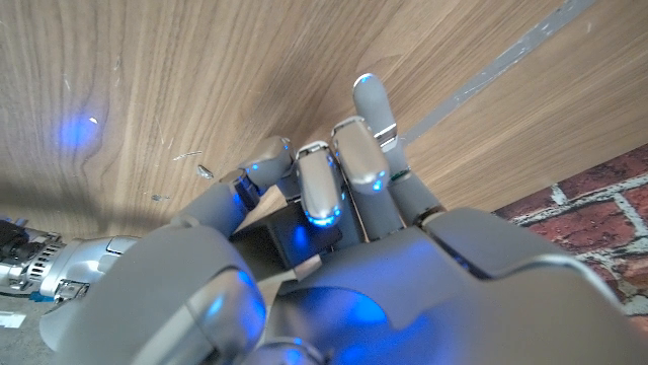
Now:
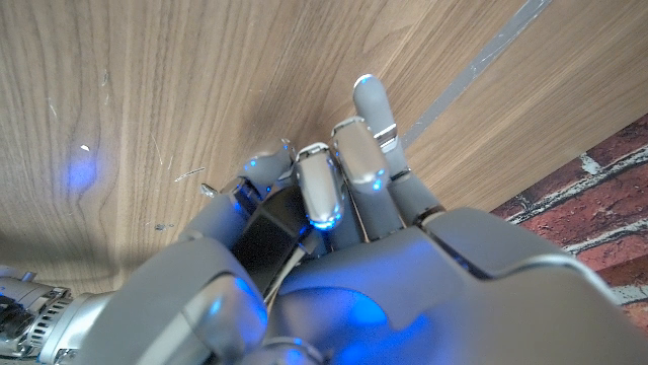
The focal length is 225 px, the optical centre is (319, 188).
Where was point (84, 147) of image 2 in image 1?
[92, 119]
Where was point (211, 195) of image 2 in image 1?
[206, 176]
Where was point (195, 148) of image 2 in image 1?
[195, 134]
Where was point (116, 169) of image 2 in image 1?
[121, 142]
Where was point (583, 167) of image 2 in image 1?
[552, 197]
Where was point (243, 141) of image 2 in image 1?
[240, 133]
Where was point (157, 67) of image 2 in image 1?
[166, 60]
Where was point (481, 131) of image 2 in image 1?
[461, 153]
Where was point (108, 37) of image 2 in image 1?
[124, 29]
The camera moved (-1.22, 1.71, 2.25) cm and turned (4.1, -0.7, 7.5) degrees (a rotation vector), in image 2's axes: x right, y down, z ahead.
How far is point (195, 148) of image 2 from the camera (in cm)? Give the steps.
In image 1: (195, 134)
Lens distortion: small
With the camera's turn undone = (195, 134) rotated by (-4.1, 0.7, -7.5) degrees = (195, 167)
Disparity in y = 167 − 148 = 19 px
Pixels from centre = 167 − 188 = -21 px
Depth = (focal length × move down − pixels from centre × move ahead) ÷ disparity = (225 × 1.71 − (-21) × 2.25) ÷ 19 = (384.75 − (-47.25)) ÷ 19 = 432 ÷ 19 = 22.7 cm
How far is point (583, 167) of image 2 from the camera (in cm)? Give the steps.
In image 1: (552, 197)
Lens distortion: small
With the camera's turn undone = (552, 197) rotated by (-4.1, 0.7, -7.5) degrees = (558, 182)
Disparity in x = 558 − 583 = -25 px
Pixels from centre = 558 − 319 = 239 px
Depth = (focal length × move right − pixels from centre × move ahead) ÷ disparity = (225 × (-1.22) − 239 × 2.25) ÷ (-25) = (-274.5 − 537.75) ÷ (-25) = -812.25 ÷ (-25) = 32.5 cm
